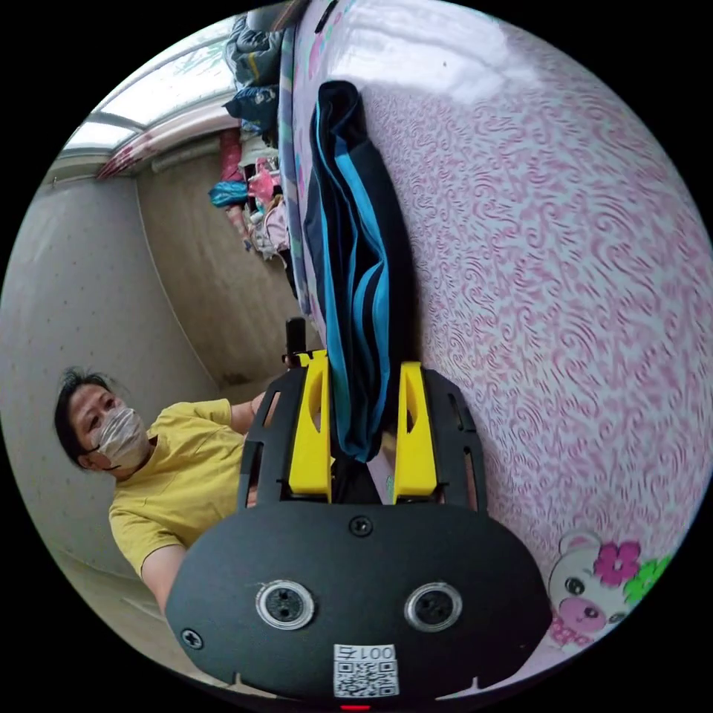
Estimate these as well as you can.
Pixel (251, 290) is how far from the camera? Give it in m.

4.03 meters

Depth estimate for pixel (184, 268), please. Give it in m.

3.08 meters

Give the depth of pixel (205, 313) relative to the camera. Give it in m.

3.91 meters

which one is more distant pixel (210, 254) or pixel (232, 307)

Pixel (232, 307)

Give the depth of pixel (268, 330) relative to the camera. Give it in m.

4.73 meters

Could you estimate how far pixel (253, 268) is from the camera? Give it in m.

3.73 meters

